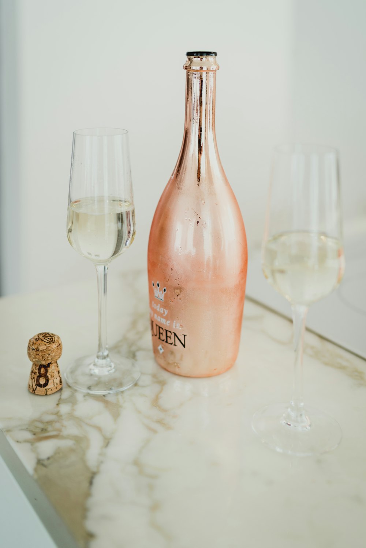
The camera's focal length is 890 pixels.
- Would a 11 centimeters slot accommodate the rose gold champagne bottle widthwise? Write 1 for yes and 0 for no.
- 1
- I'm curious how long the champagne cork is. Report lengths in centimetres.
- 5.4 centimeters
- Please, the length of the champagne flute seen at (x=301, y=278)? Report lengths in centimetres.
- 22.6 centimeters
